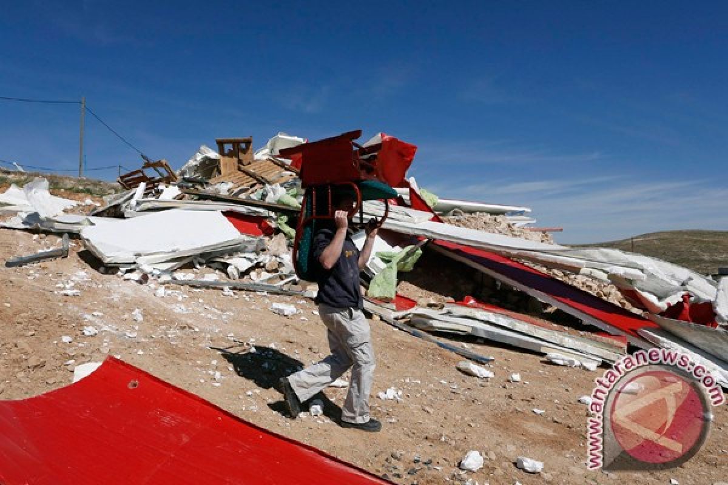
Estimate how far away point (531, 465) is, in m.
3.008
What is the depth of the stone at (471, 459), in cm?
295.1
